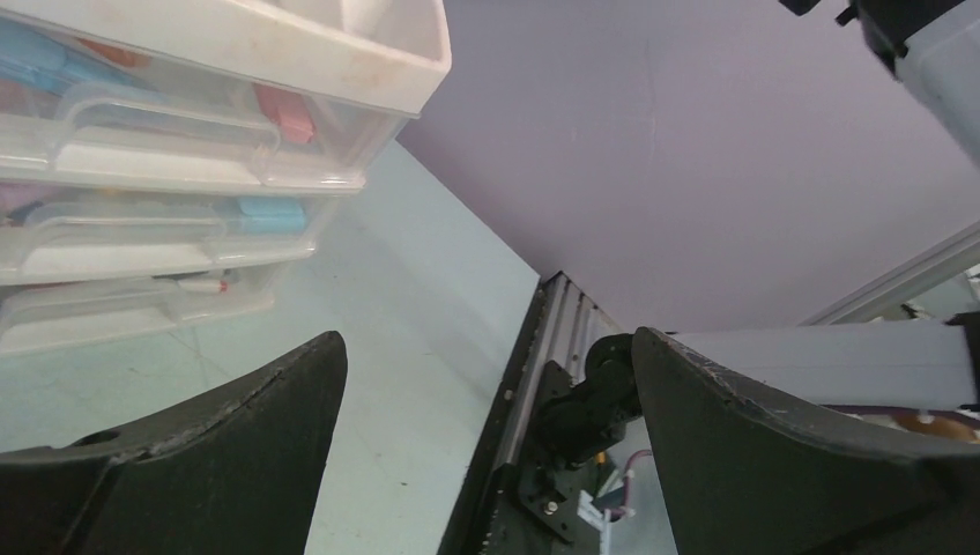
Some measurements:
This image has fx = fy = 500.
[INFO] approach-axis distance from the jaw tips to the blue marker located at 42,64 (inches): 3.0
[INFO] lateral correction for the blue marker located at 42,64: left
